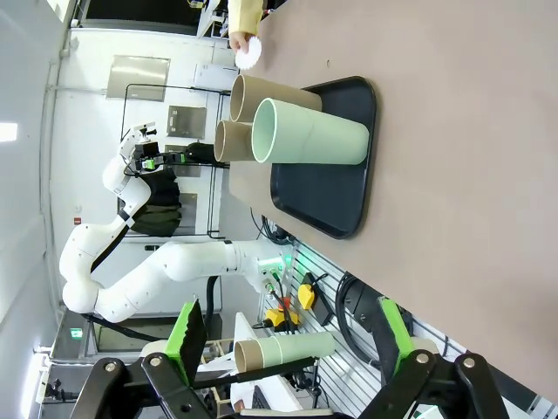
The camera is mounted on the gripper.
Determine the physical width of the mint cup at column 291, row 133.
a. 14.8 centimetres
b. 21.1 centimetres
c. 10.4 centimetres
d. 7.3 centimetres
d
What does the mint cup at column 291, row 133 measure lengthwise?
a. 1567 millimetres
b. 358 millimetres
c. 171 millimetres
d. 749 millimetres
c
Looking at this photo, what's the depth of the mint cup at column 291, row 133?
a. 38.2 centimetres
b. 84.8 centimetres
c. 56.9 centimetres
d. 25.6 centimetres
a
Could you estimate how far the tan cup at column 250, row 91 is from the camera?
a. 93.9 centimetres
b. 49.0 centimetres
b
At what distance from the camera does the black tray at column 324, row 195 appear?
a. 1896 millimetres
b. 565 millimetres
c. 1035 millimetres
b
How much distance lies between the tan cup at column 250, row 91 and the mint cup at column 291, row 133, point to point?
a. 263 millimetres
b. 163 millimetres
b
